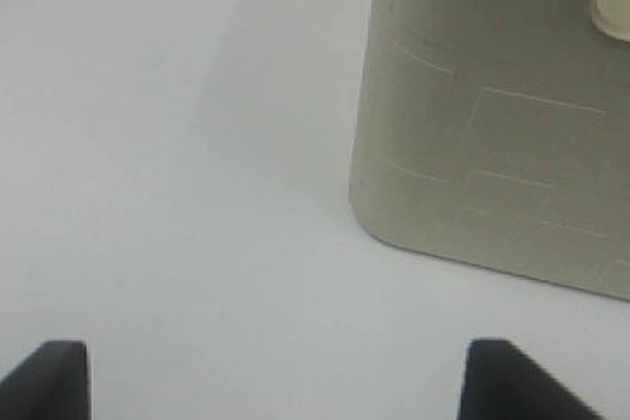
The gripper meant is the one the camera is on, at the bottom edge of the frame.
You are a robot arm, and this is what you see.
the beige basket at 585,123 left or right of hand = Right
the beige basket at 585,123 distance along gripper axis = 0.20 meters
